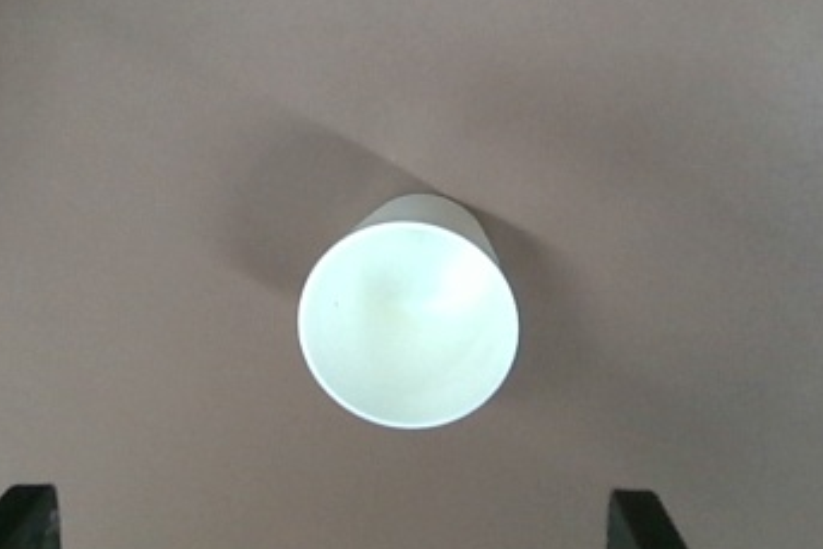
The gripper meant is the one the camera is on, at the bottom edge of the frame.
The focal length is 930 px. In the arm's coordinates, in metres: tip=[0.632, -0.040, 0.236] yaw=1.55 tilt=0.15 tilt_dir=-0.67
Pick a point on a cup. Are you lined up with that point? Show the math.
Cup: pixel (435, 367)
Spot straight below the gripper: (413, 234)
Offset right in the image ≈ 0.010 m
Offset up in the image ≈ -0.040 m
Image right, in the arm's axes = (cos(yaw), sin(yaw)) = (cos(1.55), sin(1.55)) = (0.021, 1.000)
Image up, in the arm's axes = (-sin(yaw), cos(yaw)) = (-1.000, 0.021)
Move = offset right × image right + offset up × image up = 0.010 × (0.021, 1.000) + (-0.040) × (-1.000, 0.021) = (0.040, 0.009) m
New position = tip + move = (0.632, -0.040) + (0.040, 0.009) = (0.672, -0.031) m
Distance to move = √(0.040² + 0.009²) = 0.041 m
Lined up (within 0.02 m)? 0.041 ≥ 0.02, so no
